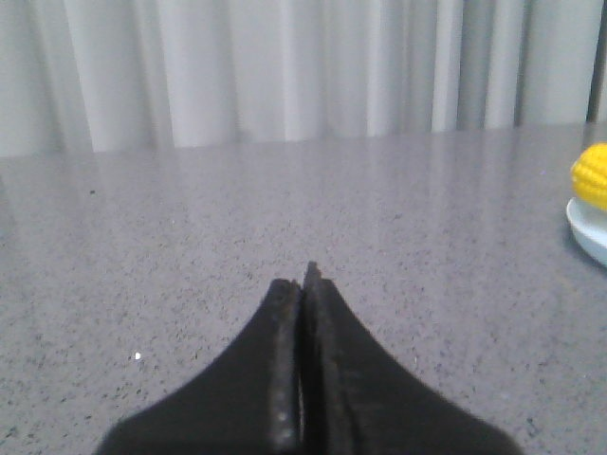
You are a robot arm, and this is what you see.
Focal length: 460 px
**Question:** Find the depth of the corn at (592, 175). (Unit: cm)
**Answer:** 35.8 cm

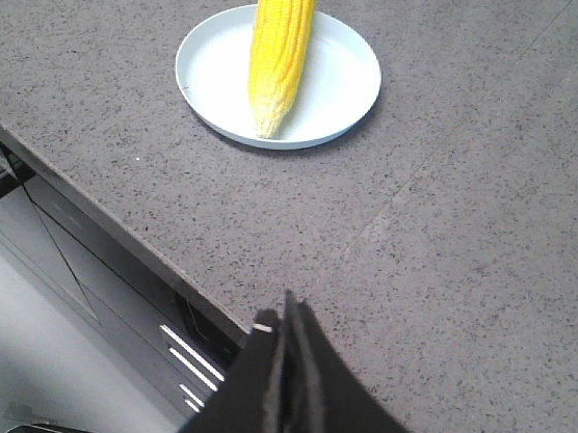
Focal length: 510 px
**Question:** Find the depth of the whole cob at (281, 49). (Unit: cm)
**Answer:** 42.8 cm

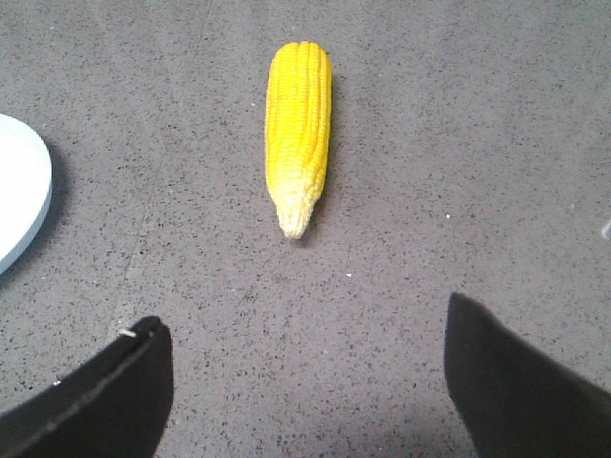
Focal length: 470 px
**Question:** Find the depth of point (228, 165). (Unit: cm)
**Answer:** 37.1 cm

